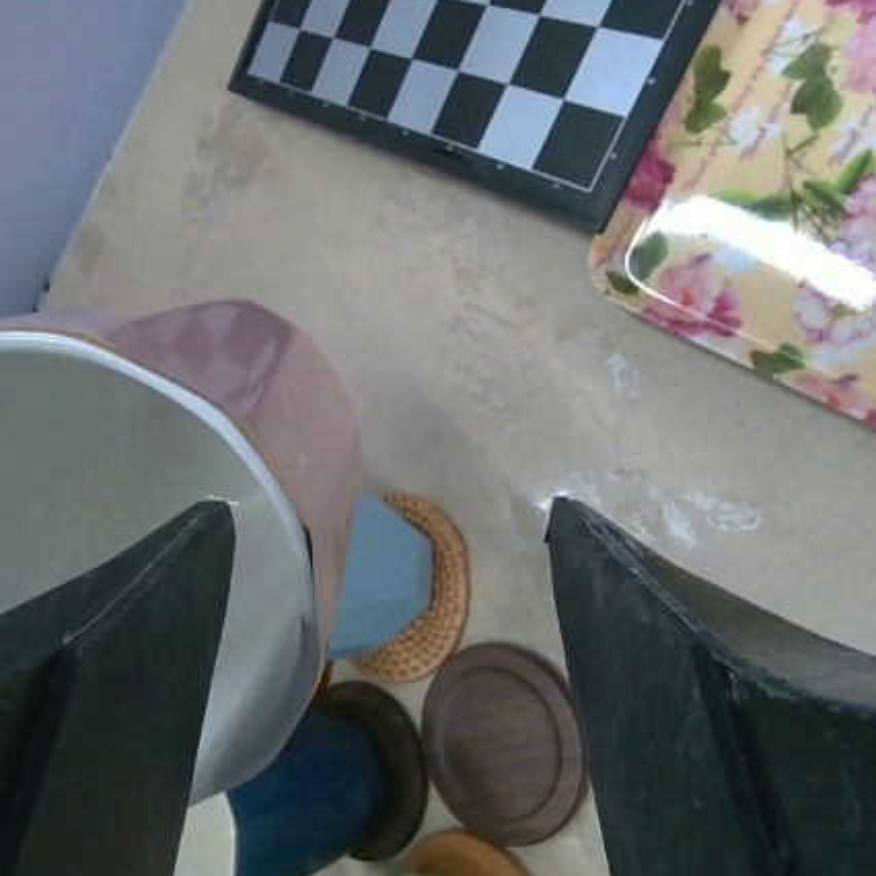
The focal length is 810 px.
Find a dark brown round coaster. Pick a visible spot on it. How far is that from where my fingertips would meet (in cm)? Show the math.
Where the fingertips would meet: pixel (387, 513), depth ≈ 14.9 cm
Dark brown round coaster: pixel (504, 747), depth ≈ 37.9 cm
Forward = object depth - fingertip depth = 37.9 - 14.9 = 23.0 cm
Right of the fingertips ≈ 5.3 cm
Down from the fingertips ≈ 13.8 cm
Distance = √(forward² + right² + down²) = √(23.0² + 5.3² + 13.8²) = 27.3 cm
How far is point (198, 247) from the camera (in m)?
0.58
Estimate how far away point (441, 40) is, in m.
0.44
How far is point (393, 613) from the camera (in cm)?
36.5
